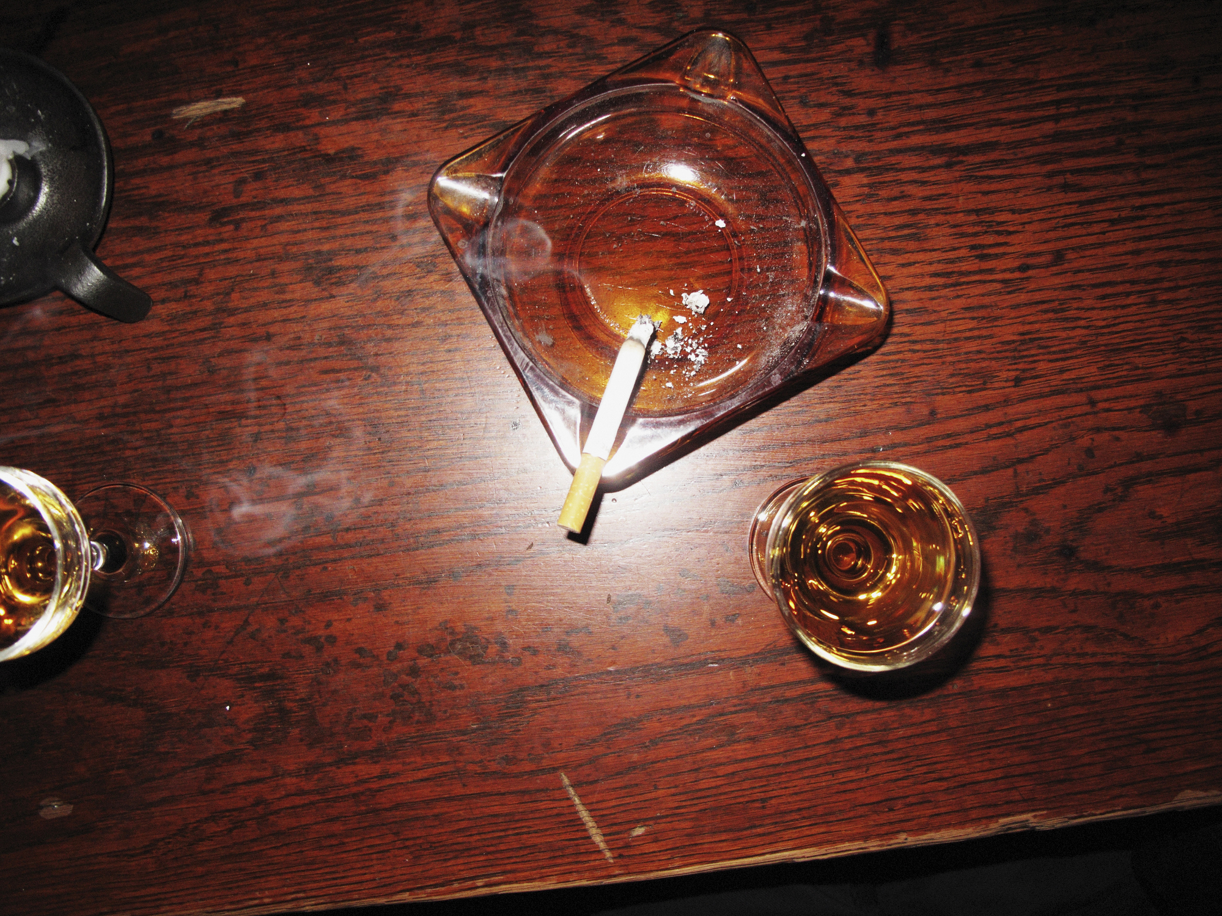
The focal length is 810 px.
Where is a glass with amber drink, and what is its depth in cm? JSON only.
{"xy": [869, 564], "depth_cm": 26.0}
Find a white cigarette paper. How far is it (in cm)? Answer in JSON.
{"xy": [606, 425], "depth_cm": 23.6}
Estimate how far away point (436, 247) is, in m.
0.275
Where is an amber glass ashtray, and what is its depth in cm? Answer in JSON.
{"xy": [660, 248], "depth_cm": 27.3}
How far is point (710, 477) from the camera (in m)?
0.272
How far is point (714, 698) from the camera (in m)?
0.268
